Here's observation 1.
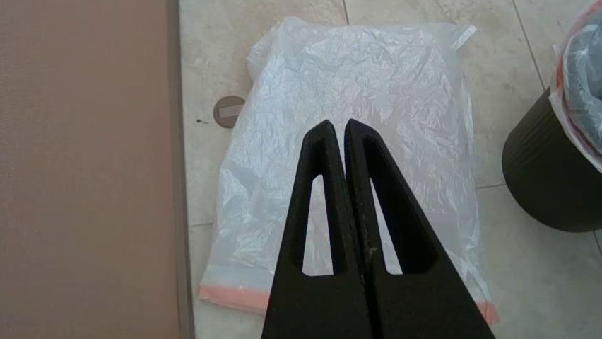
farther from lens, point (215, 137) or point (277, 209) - point (215, 137)
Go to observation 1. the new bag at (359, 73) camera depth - 66.6 cm
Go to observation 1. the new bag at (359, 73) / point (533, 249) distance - 36.8 cm
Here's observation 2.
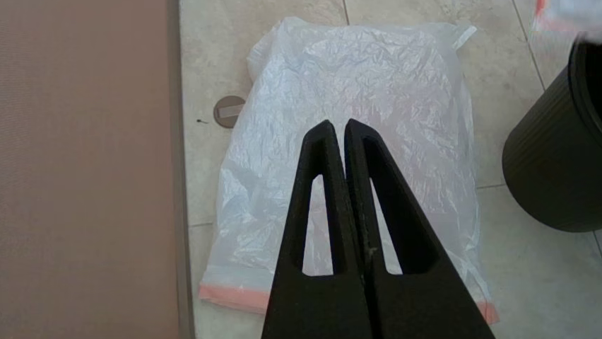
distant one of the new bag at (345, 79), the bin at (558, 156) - the new bag
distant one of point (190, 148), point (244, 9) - point (244, 9)
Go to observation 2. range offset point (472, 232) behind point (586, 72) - 15.0 cm
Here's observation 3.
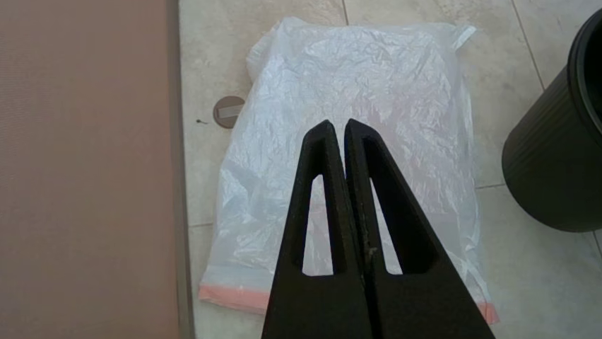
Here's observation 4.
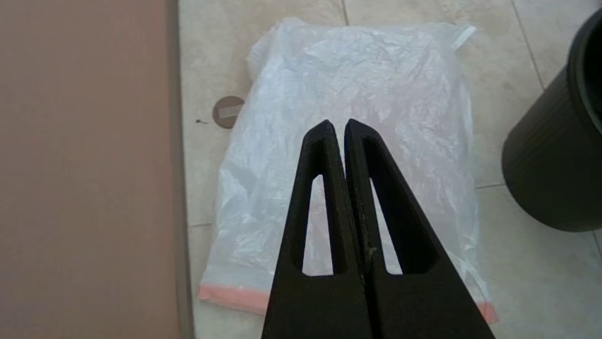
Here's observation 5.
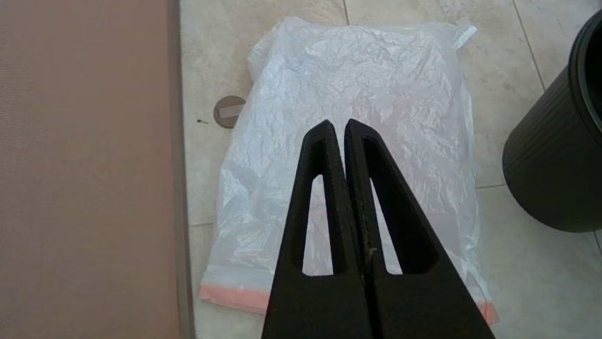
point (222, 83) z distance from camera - 76.2 cm
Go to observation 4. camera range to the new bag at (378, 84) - 66.1 cm
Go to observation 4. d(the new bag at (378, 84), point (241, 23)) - 29.7 cm
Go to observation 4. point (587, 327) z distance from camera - 65.2 cm
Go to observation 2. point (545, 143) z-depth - 55.4 cm
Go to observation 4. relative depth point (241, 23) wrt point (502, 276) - 13.9 cm
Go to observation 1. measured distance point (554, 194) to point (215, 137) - 48.4 cm
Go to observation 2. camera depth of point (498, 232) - 69.1 cm
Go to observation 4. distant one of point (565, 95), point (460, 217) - point (460, 217)
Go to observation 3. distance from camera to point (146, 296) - 49.1 cm
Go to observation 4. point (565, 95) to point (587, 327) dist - 37.4 cm
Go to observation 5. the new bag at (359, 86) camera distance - 66.1 cm
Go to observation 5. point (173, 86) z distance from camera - 70.3 cm
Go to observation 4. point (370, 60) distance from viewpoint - 67.0 cm
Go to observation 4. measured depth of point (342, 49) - 67.3 cm
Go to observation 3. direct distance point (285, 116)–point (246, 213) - 14.4 cm
